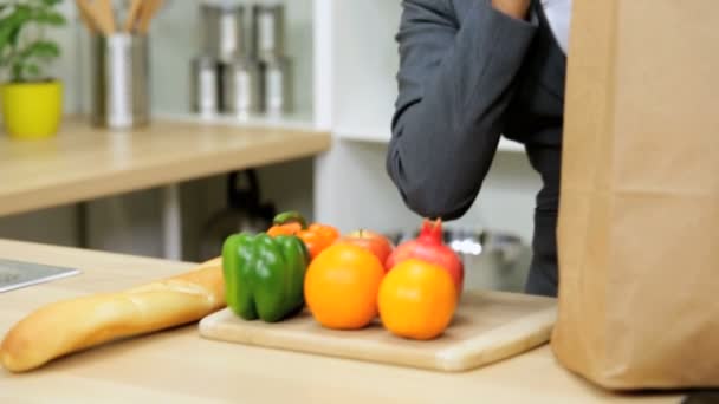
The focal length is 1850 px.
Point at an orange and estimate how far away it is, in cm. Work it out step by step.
Position in the image: (343, 286)
Edges: (336, 328), (351, 245)
Size in the image = sqrt((351 - 336)^2 + (328 - 245)^2) = 84 px
Actual size: about 8.1 cm
Distance from the camera = focal length * actual size / size in the image = 1850 * 8.1 / 84 = 178.4 cm
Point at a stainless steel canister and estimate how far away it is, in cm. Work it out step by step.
Position in the image: (120, 80)
Edges: (120, 33), (121, 126)
Size in the image = sqrt((121 - 120)^2 + (126 - 33)^2) = 93 px
Actual size: about 18.0 cm
Distance from the camera = focal length * actual size / size in the image = 1850 * 18.0 / 93 = 358.1 cm
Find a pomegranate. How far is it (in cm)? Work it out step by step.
Position in the image: (431, 252)
Edges: (403, 242), (464, 267)
Size in the image = sqrt((464 - 403)^2 + (267 - 242)^2) = 66 px
Actual size: about 6.3 cm
Distance from the camera = focal length * actual size / size in the image = 1850 * 6.3 / 66 = 176.6 cm
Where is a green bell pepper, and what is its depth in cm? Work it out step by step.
Position in the image: (264, 275)
Edges: (250, 234), (279, 319)
Size in the image = sqrt((279 - 250)^2 + (319 - 234)^2) = 90 px
Actual size: about 8.8 cm
Distance from the camera = focal length * actual size / size in the image = 1850 * 8.8 / 90 = 180.9 cm
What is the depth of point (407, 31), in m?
2.24
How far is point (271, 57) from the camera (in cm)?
381.7
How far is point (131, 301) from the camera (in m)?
1.79
